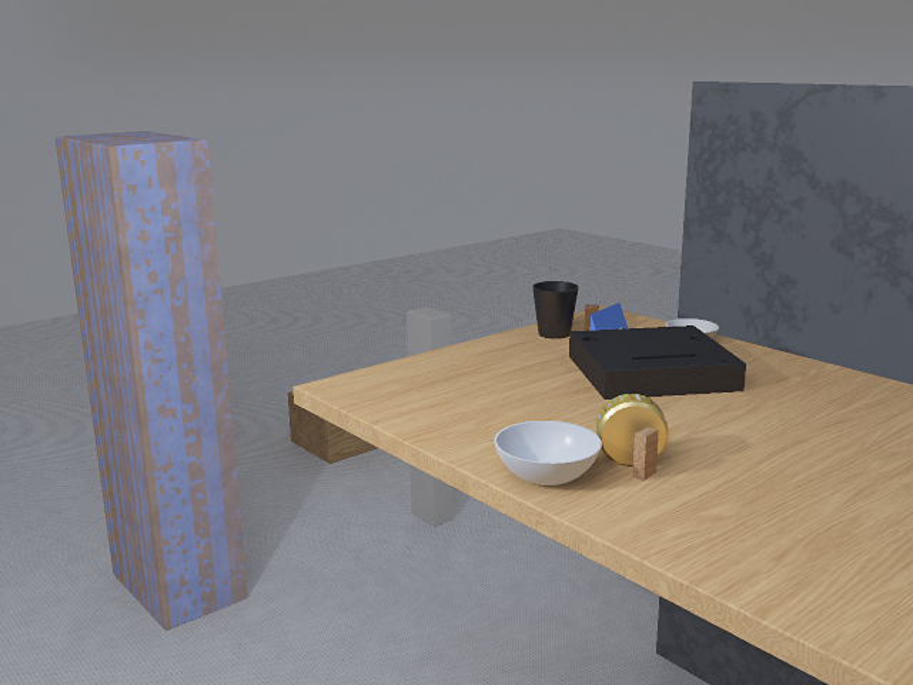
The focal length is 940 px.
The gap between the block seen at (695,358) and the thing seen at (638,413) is 19.8 cm.
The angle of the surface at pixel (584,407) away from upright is 90 deg.
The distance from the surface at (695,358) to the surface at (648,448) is 34.5 cm.
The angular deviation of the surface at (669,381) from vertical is 0 deg.
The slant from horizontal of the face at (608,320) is 66 deg.
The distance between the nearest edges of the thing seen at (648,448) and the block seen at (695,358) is 23.9 cm.
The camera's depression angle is 17 deg.
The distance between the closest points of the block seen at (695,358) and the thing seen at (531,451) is 20.9 cm.
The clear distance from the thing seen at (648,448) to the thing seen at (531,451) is 3.8 cm.
